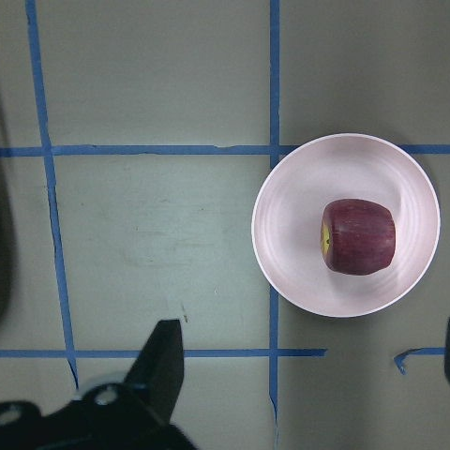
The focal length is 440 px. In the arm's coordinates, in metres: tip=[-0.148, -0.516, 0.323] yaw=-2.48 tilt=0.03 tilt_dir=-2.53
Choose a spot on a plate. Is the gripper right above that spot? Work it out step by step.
Plate: pixel (293, 262)
Going straight down, the gripper lands at: (288, 198)
Error right in the picture ~ 0.005 m
Error up in the picture ~ -0.072 m
Picture right, in the arm's axes = (cos(yaw), sin(yaw)) = (cos(-2.48), sin(-2.48)) = (-0.789, -0.614)
Picture up, in the arm's axes = (-sin(yaw), cos(yaw)) = (0.614, -0.789)
Move = error right * picture right + error up * picture up = 0.005 * (-0.789, -0.614) + (-0.072) * (0.614, -0.789) = (-0.048, 0.054) m
New position = tip + move = (-0.148, -0.516) + (-0.048, 0.054) = (-0.196, -0.462) m
Length of the move = sqrt((-0.048)**2 + 0.054**2) = 0.072 m
Lined up (within 0.02 m)? 0.072 >= 0.02, so no
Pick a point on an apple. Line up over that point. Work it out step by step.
Apple: pixel (357, 235)
Going straight down, the gripper lands at: (288, 198)
Error right in the picture ~ 0.060 m
Error up in the picture ~ -0.025 m
Picture right, in the arm's axes = (cos(yaw), sin(yaw)) = (cos(-2.48), sin(-2.48)) = (-0.789, -0.614)
Picture up, in the arm's axes = (-sin(yaw), cos(yaw)) = (0.614, -0.789)
Move = error right * picture right + error up * picture up = 0.060 * (-0.789, -0.614) + (-0.025) * (0.614, -0.789) = (-0.063, -0.017) m
New position = tip + move = (-0.148, -0.516) + (-0.063, -0.017) = (-0.211, -0.533) m
Length of the move = sqrt((-0.063)**2 + (-0.017)**2) = 0.065 m
Lined up to begin with (within 0.02 m)? 0.065 >= 0.02, so no
